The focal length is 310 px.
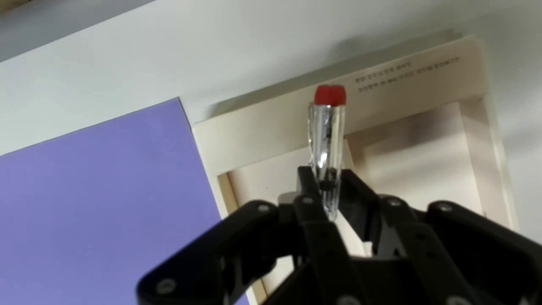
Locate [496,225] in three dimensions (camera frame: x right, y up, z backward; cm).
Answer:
(8.1, -2.6, -11.3)

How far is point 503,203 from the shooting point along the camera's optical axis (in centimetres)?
20.9

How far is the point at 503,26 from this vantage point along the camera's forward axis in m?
0.209

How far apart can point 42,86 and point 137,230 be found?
124 millimetres

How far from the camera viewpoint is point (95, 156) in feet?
0.751

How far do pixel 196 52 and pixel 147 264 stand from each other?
0.537ft

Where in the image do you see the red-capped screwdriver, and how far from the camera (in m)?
(328, 139), 0.155 m

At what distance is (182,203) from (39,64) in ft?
0.462

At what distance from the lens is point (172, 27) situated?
0.213 metres

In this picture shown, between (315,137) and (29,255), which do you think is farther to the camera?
(29,255)

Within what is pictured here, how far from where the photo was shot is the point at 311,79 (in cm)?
21.7

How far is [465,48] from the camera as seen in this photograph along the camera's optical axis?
183 millimetres

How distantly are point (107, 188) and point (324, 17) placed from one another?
0.199 m

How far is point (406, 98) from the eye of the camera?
189mm

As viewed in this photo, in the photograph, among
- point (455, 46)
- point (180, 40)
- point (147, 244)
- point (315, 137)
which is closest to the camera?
point (315, 137)

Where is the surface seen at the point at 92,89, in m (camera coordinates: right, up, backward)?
(-0.128, 0.046, -0.221)

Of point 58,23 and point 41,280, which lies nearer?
point 58,23

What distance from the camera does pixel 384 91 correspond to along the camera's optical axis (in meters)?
0.188
